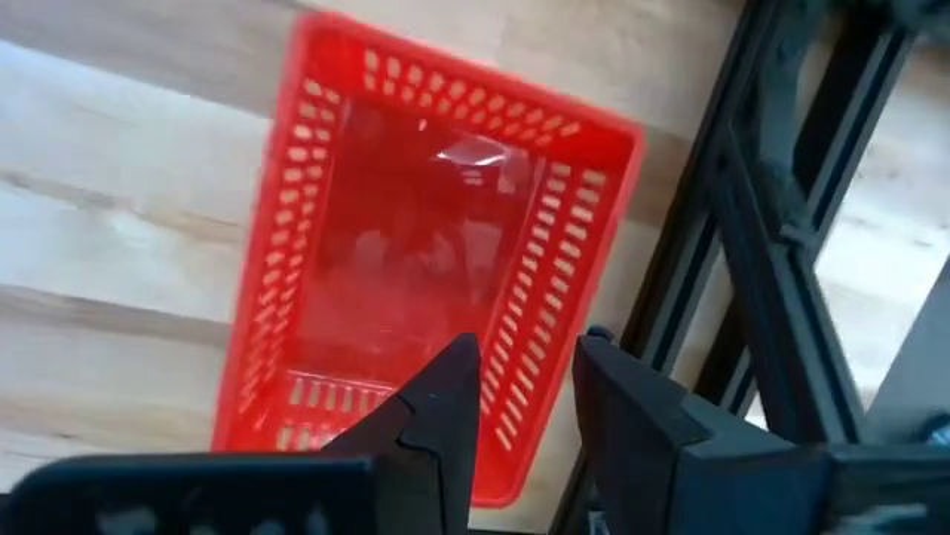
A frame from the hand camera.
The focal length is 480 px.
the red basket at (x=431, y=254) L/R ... Left
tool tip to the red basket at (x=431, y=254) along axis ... 112 mm
